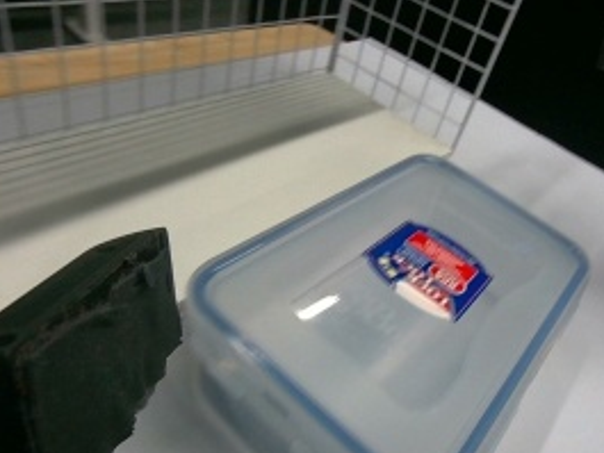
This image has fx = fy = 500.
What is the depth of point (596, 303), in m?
0.357
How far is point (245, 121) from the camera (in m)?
0.379
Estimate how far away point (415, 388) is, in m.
0.182
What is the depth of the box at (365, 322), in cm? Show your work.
True size ≈ 12.6 cm
Endpoints: (244, 244), (509, 416)
Size in the image = √((509 - 244)² + (416 - 244)²) = 316 px
Distance = focal length · true size / size in the image = 500 · 12.6 / 316 = 19.9 cm
